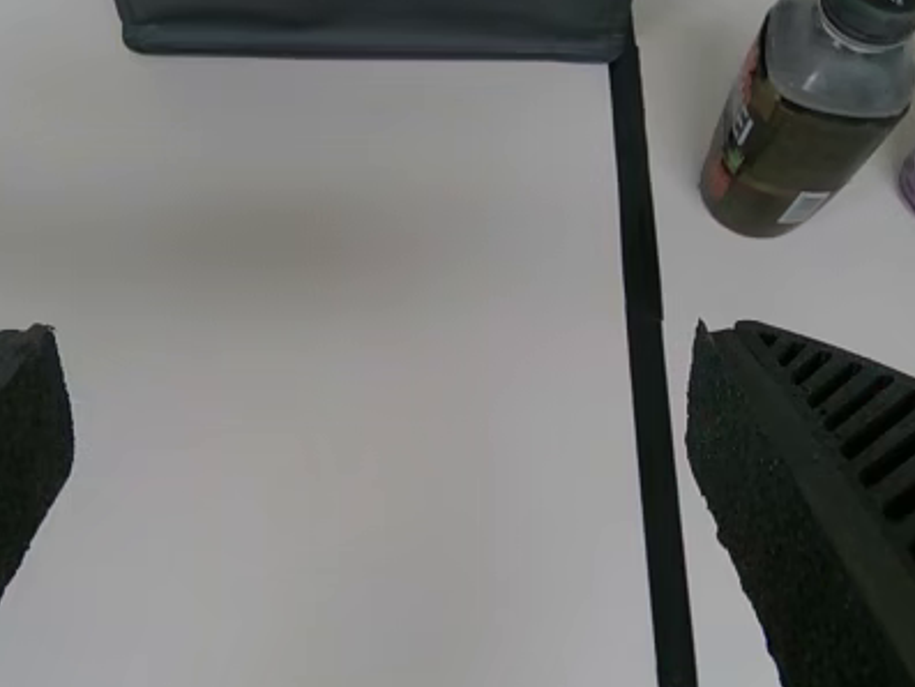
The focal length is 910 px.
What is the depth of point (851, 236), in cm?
49.4
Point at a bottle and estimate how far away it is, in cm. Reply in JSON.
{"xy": [823, 86], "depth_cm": 38.3}
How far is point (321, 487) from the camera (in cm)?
43.4
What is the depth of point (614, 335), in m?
0.47
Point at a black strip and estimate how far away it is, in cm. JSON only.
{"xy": [630, 121], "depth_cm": 52.3}
